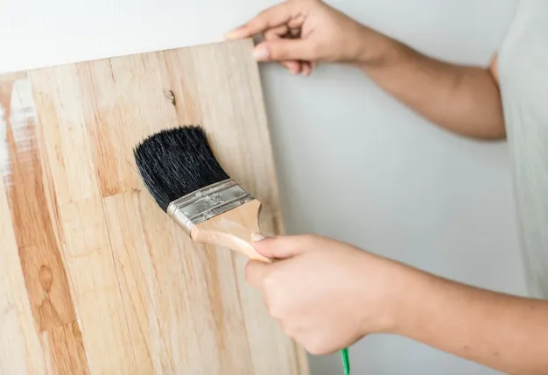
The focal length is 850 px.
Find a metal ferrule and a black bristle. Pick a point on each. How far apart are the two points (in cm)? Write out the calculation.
Metal ferrule: pixel (207, 203), depth ≈ 67.3 cm
Black bristle: pixel (177, 163), depth ≈ 69.5 cm
Gap in the image plane ≈ 4.2 cm
Depth gap = 69.5 - 67.3 = 2.2 cm
Straight-line distance = √(gap in the image plane² + depth gap²) = √(4.2² + 2.2²) = 4.7 cm
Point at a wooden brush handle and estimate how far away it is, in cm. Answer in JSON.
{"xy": [232, 229], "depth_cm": 65.6}
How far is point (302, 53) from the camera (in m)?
0.751
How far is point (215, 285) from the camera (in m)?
0.741
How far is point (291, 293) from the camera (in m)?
0.615
